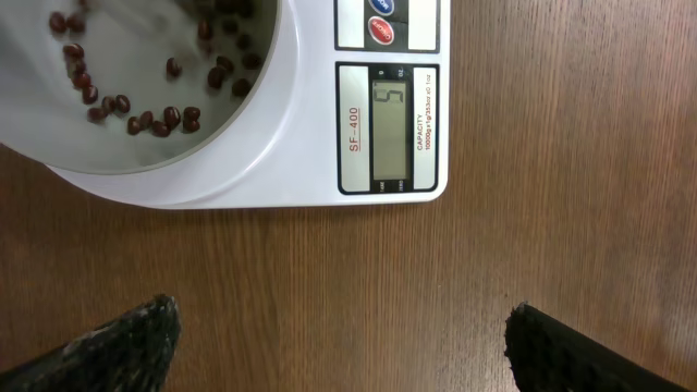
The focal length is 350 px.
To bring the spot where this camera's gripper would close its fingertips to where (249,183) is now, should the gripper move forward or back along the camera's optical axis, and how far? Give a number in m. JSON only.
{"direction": "forward", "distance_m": 0.086}

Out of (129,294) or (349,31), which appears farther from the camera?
(129,294)

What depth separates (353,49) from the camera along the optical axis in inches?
7.11

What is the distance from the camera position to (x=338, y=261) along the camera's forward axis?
0.216 metres

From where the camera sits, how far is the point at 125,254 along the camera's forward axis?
0.690ft

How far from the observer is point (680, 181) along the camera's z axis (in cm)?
22.0

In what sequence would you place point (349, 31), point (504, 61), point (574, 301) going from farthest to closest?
1. point (574, 301)
2. point (504, 61)
3. point (349, 31)

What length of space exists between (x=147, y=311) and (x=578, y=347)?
0.094 meters

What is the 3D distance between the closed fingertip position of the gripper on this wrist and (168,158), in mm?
85

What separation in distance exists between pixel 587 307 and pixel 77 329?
322 mm

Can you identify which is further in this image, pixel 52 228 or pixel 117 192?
pixel 52 228

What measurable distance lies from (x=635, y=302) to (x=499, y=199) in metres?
0.117

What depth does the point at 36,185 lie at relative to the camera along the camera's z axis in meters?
0.203

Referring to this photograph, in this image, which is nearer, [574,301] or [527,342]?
[527,342]

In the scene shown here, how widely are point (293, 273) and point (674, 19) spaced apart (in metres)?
0.273

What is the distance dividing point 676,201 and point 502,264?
0.387 ft

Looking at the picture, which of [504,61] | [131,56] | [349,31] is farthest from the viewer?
[504,61]

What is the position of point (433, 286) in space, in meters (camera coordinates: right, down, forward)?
(0.052, 0.056, 0.221)

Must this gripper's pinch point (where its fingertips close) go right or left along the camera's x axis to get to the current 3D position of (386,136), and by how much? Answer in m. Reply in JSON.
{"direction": "right", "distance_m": 0.020}

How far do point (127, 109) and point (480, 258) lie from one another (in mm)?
208

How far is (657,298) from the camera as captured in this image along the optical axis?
0.752 feet

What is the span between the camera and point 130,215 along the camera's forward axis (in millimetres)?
207

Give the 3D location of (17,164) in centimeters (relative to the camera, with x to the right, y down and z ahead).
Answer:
(-19.1, -1.8, 20.1)

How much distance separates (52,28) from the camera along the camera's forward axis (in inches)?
6.04

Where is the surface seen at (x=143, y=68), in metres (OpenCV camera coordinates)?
(-0.094, -0.059, 0.160)

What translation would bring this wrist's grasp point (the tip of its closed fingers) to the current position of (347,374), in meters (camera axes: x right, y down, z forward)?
(0.000, 0.080, 0.130)

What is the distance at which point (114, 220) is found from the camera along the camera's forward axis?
0.207 metres
